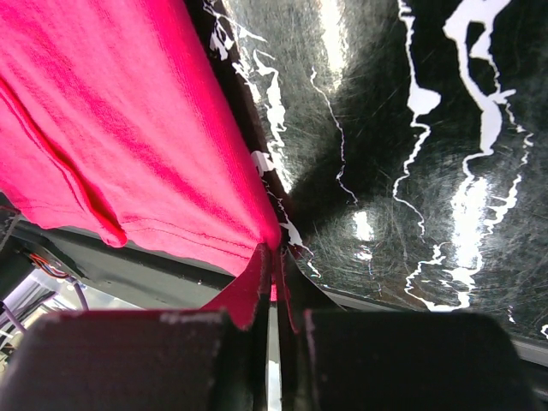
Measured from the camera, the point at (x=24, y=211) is 25.1cm away.
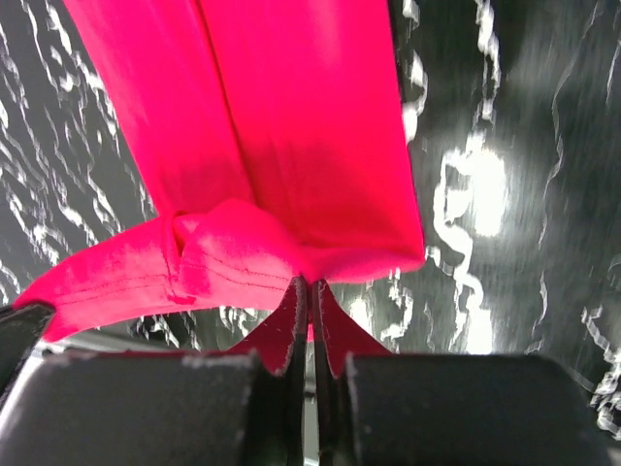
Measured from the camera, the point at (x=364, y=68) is 22.1cm away.
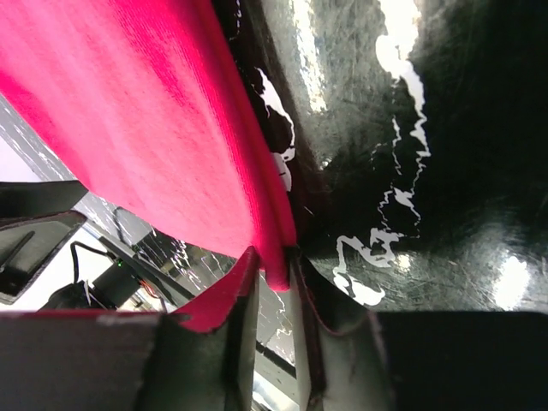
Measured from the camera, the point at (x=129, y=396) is 3.4cm away.
